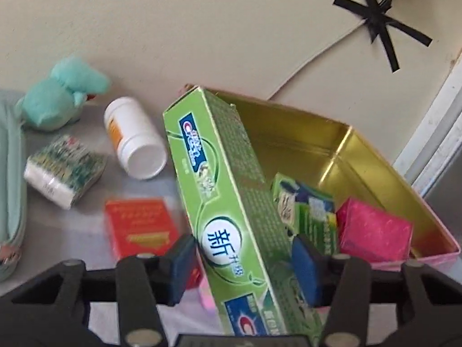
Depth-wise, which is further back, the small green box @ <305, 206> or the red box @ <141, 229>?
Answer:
small green box
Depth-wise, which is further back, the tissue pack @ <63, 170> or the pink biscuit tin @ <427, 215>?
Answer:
pink biscuit tin
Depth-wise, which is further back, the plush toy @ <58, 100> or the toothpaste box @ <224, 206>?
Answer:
plush toy
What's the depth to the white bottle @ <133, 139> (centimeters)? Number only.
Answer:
32.9
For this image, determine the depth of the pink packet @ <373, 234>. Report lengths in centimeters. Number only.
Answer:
35.6
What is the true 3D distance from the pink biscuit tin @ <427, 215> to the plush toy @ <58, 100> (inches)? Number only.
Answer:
18.8
